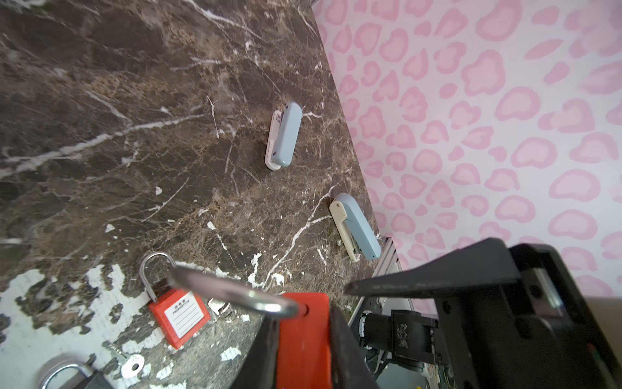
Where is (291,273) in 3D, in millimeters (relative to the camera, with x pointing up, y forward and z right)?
(-123, 359, -19)

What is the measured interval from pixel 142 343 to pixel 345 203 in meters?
0.360

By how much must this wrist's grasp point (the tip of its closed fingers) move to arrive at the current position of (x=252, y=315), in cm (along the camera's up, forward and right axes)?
(-10.2, 19.9, -6.7)

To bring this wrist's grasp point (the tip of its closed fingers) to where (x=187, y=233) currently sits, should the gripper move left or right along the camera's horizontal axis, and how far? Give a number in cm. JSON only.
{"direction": "left", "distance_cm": 13.1}

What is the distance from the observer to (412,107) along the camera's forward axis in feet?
1.933

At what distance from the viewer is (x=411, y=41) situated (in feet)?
1.788

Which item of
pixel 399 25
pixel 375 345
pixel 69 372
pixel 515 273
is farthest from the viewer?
pixel 399 25

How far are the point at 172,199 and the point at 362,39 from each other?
2.057 feet

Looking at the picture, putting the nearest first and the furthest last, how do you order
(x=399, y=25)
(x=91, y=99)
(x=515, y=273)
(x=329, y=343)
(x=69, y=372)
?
(x=329, y=343), (x=515, y=273), (x=69, y=372), (x=91, y=99), (x=399, y=25)

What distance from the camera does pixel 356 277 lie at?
51.5cm

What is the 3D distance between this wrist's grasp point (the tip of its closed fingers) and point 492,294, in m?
0.110

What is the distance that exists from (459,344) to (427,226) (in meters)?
0.603

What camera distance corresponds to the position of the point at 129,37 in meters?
0.240

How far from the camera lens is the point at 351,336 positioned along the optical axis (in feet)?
0.243

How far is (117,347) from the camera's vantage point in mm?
190

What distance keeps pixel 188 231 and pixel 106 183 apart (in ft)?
0.284

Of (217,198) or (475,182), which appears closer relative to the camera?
(217,198)

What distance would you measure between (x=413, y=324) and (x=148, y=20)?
57.3cm

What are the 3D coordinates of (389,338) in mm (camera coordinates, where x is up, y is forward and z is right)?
(-255, 411, 165)

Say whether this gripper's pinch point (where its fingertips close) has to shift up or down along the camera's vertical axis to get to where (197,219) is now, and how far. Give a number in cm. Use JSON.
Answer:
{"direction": "up", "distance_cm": 2.2}

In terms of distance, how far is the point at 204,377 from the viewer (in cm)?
23.8

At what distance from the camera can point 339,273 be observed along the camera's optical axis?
46.3 centimetres

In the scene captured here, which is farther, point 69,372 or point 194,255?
point 194,255

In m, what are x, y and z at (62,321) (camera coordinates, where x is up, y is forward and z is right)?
(-0.093, 0.170, -0.188)

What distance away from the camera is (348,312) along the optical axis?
1.528ft

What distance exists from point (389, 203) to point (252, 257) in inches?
20.99
